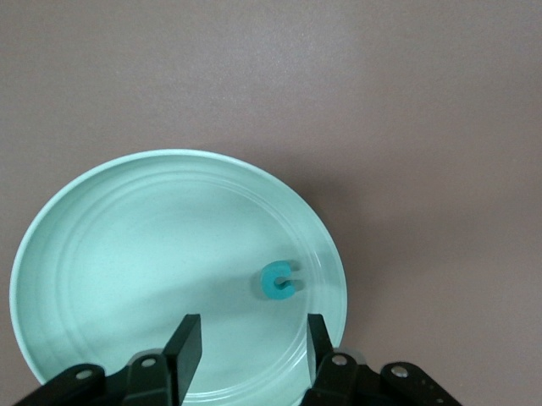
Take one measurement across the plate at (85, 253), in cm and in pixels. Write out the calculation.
Actual size ≈ 19.3 cm
Edge pixels: (17, 250), (346, 303)
Size in the image = √((346 − 17)² + (303 − 250)²) = 333 px
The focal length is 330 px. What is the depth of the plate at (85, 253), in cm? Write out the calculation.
Distance = focal length × actual size / size in the image = 330 × 19.3 / 333 = 19.1 cm
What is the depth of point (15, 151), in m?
0.20
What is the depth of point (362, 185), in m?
0.22
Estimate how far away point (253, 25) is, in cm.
19.1
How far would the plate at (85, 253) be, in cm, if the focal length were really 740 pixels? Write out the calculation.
Distance = focal length × actual size / size in the image = 740 × 19.3 / 333 = 42.9 cm
